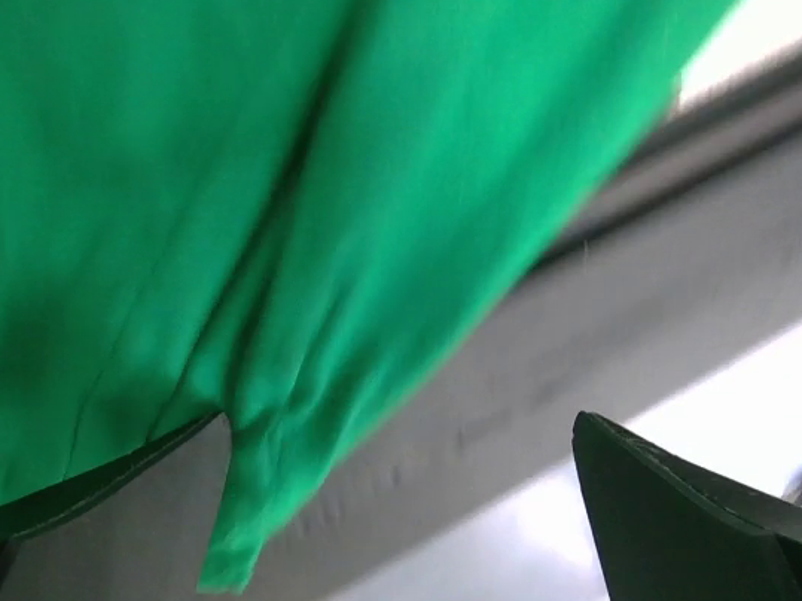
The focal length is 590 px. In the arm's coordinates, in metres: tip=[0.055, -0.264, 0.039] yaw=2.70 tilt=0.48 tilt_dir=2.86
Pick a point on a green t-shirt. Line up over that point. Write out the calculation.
Green t-shirt: pixel (225, 213)
Where the gripper would land: (368, 389)
Gap right in the image ~ -0.023 m
Gap up in the image ~ 0.056 m
Image right, in the arm's axes = (cos(yaw), sin(yaw)) = (cos(2.70), sin(2.70)) = (-0.904, 0.427)
Image up, in the arm's axes = (-sin(yaw), cos(yaw)) = (-0.427, -0.904)
Move = gap right * image right + gap up * image up = -0.023 * (-0.904, 0.427) + 0.056 * (-0.427, -0.904) = (-0.003, -0.060) m
New position = tip + move = (0.055, -0.264) + (-0.003, -0.060) = (0.052, -0.324) m
Distance to move = sqrt((-0.003)**2 + (-0.060)**2) = 0.060 m
Lined up already (within 0.02 m)? 0.060 >= 0.02, so no
